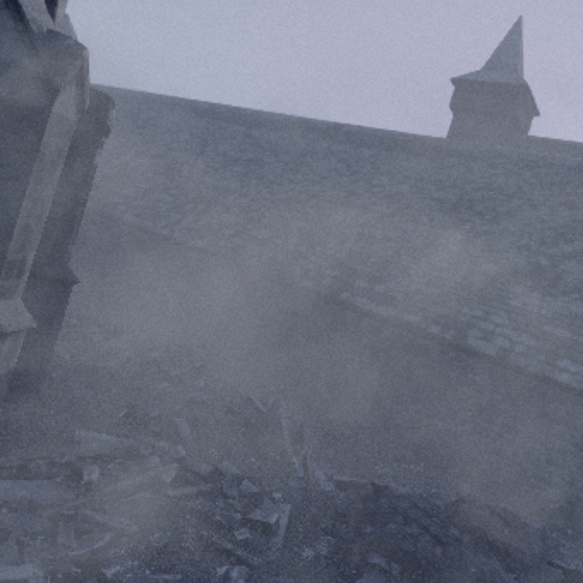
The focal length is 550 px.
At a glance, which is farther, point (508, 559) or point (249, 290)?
point (249, 290)

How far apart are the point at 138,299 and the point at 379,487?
37.4 feet

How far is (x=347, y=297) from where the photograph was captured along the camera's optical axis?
1403cm

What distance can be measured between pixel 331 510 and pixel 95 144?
6.88 metres

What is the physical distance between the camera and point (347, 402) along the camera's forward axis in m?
13.9

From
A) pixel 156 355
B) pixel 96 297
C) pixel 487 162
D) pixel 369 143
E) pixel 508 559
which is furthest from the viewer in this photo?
pixel 369 143

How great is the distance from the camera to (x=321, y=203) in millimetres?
17730

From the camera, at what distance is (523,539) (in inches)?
353

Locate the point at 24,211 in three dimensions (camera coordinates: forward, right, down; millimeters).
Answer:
(5753, -2790, -860)

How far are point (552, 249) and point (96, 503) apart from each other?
12152 mm

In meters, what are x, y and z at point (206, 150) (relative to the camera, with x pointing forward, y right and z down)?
(22.42, -3.51, -5.96)

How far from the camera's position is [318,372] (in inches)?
568

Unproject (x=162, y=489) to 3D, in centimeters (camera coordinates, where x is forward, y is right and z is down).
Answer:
(779, -175, 264)

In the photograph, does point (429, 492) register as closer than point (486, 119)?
Yes

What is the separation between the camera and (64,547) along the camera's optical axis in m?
6.29

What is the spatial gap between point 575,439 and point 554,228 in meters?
6.08

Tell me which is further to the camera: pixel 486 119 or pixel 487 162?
pixel 486 119

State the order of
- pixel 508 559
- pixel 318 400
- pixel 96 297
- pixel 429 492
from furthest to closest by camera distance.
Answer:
pixel 96 297
pixel 318 400
pixel 429 492
pixel 508 559

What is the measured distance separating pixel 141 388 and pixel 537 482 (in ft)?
27.1

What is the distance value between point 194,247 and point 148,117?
1245 centimetres

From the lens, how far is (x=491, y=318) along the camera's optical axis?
12.7 metres

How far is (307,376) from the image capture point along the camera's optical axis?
47.8 ft

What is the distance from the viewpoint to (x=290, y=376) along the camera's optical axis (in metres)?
14.9
